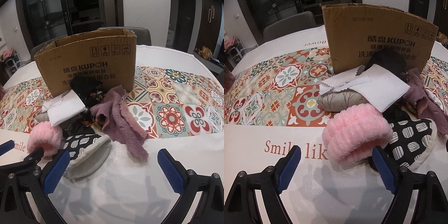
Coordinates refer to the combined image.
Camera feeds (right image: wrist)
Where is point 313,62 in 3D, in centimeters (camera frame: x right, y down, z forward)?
(-6.5, -14.5, 29.0)

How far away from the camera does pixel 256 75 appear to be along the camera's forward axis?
321mm

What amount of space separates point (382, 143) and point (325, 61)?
0.253 metres

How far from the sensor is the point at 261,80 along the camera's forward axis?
29.3 cm

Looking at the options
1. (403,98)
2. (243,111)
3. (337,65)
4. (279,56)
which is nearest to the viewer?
(403,98)

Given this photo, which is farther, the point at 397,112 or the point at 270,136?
the point at 270,136

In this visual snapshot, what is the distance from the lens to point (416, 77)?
188 mm

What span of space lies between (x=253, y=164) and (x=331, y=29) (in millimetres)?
294

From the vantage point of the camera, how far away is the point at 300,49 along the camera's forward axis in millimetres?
350

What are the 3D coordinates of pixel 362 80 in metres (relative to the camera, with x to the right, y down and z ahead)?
(0.043, -0.052, 0.168)

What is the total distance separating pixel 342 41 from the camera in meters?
0.161

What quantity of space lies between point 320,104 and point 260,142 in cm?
15.3

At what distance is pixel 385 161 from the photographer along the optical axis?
0.260 ft

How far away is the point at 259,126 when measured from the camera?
0.206 m

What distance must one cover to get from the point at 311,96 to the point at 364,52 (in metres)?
0.138

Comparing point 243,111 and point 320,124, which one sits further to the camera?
point 243,111

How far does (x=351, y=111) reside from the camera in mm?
132

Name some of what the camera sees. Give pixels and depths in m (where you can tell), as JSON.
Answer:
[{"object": "open cardboard box", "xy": [380, 37], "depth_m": 0.149}, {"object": "pink fluffy band", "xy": [355, 132]}, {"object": "black-and-white patterned pouch", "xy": [410, 141], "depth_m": 0.121}, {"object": "mauve towel", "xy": [425, 98], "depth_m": 0.146}, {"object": "grey leaf-print cushion", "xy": [339, 102], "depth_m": 0.165}, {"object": "white cloth", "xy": [373, 87], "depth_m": 0.152}]
